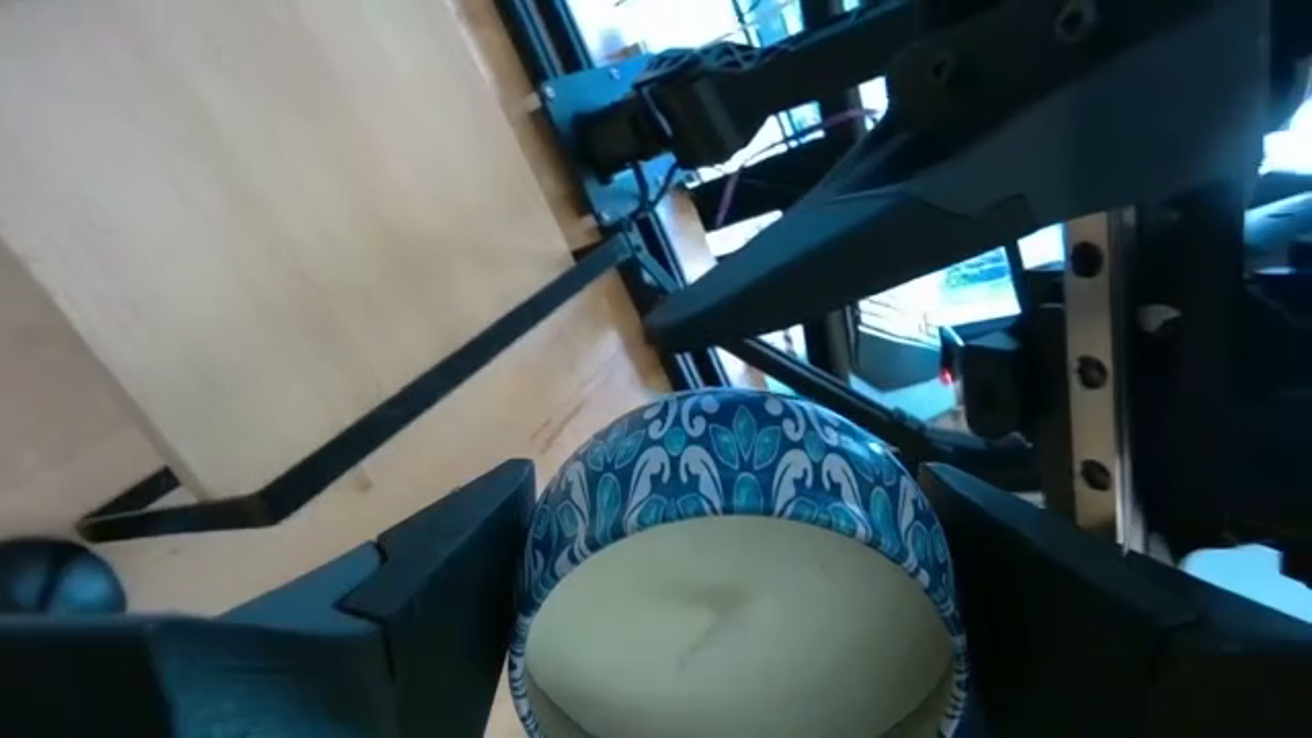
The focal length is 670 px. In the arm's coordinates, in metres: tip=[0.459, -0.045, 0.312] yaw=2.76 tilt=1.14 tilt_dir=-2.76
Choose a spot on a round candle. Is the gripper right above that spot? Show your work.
Round candle: pixel (741, 585)
Going straight down, the gripper lands at: (244, 538)
Offset right in the image ≈ -0.015 m, ignoring height (the point only appears right of the landing spot because of the viewpoint)
Offset up in the image ≈ -0.015 m
Image right, in the arm's axes = (cos(yaw), sin(yaw)) = (cos(2.76), sin(2.76)) = (-0.928, 0.372)
Image up, in the arm's axes = (-sin(yaw), cos(yaw)) = (-0.372, -0.928)
Move = offset right × image right + offset up × image up = -0.015 × (-0.928, 0.372) + (-0.015) × (-0.372, -0.928) = (0.019, 0.008) m
Target = tip + move = (0.459, -0.045) + (0.019, 0.008) = (0.478, -0.037) m
Distance to move = √(0.019² + 0.008²) = 0.021 m
Lined up (within 0.02 m)? 0.021 ≥ 0.02, so no
